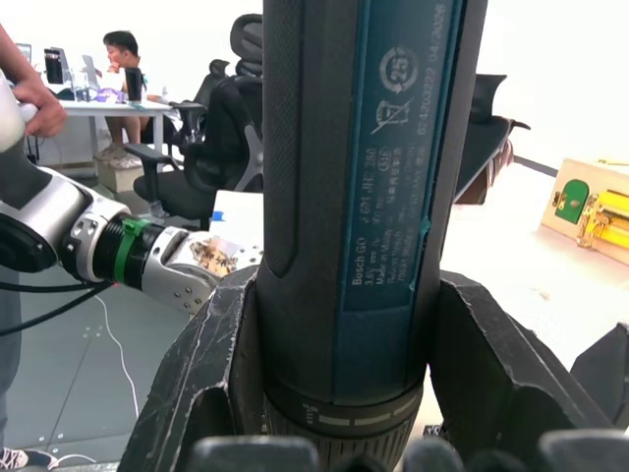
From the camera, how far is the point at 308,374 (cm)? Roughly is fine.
around 7 cm
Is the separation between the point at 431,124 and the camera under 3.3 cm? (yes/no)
no
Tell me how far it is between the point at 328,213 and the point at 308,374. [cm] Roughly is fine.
around 3 cm
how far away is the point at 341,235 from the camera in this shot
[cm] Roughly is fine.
around 6 cm
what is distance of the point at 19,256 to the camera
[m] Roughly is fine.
around 0.28 m
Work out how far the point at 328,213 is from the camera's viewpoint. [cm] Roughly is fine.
around 6 cm
